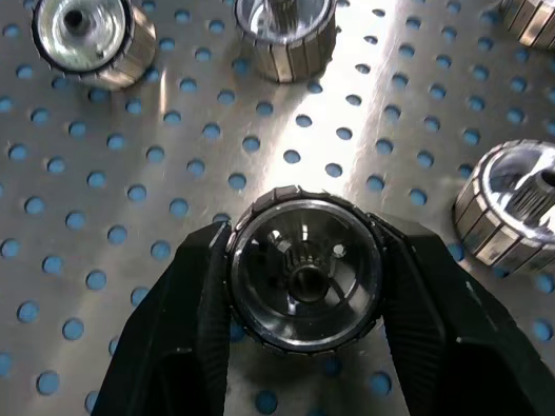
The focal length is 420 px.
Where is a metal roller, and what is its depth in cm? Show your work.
Location: (524, 211)
Opposite edges: (524, 140), (524, 271)
Span in the image = 271 − 140 = 131 px
True span ≈ 4.0 cm
Depth = focal length × true span ÷ span in the image = 420 × 4.0 ÷ 131 = 12.8 cm
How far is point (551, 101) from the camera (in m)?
0.16
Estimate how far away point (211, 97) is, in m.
0.16
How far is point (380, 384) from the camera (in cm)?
11.7
